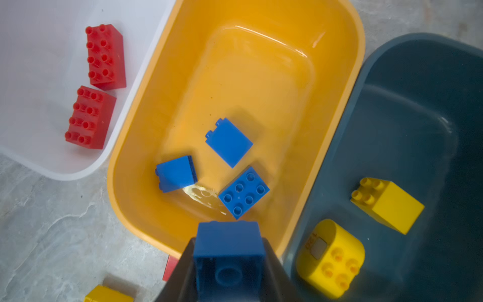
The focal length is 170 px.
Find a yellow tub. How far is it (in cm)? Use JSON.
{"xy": [259, 63], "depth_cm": 20.4}
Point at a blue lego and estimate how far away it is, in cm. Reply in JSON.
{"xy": [227, 141], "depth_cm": 17.2}
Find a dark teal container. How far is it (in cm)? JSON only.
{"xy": [408, 137], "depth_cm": 19.1}
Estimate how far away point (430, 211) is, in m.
0.186
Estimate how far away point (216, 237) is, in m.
0.080
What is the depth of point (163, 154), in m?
0.206
